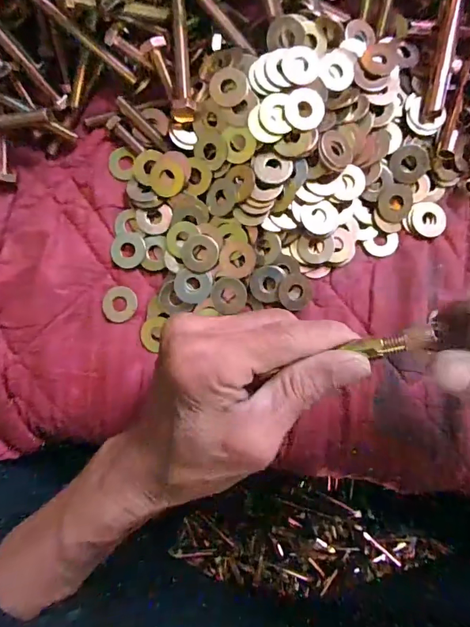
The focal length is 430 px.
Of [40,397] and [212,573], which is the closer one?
[40,397]

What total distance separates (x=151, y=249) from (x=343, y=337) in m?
0.155

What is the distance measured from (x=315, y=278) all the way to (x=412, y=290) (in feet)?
0.217

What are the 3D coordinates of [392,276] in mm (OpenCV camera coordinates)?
(108, -25, 295)

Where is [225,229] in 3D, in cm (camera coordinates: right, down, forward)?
(-0.6, -5.6, 28.7)

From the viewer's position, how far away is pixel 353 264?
0.978 feet

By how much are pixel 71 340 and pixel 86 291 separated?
35mm

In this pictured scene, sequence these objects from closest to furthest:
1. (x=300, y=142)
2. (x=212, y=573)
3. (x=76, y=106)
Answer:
(x=300, y=142)
(x=76, y=106)
(x=212, y=573)

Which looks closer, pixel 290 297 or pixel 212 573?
pixel 290 297

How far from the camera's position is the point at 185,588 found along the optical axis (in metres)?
0.627

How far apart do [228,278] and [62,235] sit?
118 mm

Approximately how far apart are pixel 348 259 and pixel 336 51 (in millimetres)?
138

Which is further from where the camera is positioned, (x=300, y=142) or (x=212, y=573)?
(x=212, y=573)

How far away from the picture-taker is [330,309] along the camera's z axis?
0.969 feet

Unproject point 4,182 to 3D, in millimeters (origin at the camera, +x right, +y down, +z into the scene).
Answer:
(-162, -92, 300)

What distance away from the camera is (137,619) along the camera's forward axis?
0.597 m

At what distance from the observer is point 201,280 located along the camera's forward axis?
28.8cm

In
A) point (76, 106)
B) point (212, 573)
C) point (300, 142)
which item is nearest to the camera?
point (300, 142)

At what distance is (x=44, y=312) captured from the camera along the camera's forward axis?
288mm

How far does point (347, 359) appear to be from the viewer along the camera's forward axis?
0.646ft

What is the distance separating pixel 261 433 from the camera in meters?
0.186

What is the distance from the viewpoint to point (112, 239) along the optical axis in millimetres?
299

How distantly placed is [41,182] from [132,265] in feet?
0.295
